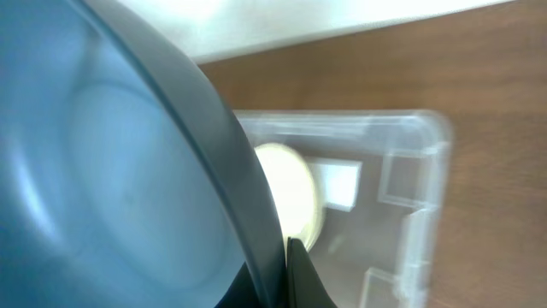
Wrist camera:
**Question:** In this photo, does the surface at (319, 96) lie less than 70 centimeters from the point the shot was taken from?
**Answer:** yes

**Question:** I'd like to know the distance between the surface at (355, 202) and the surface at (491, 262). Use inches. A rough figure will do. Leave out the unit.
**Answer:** 7

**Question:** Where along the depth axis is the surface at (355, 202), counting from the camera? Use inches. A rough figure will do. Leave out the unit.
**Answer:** 17

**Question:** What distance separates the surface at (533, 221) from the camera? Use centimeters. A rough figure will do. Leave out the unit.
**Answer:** 30

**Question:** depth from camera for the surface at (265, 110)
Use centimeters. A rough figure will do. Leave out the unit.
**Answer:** 60

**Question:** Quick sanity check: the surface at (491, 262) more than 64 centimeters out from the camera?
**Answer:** no

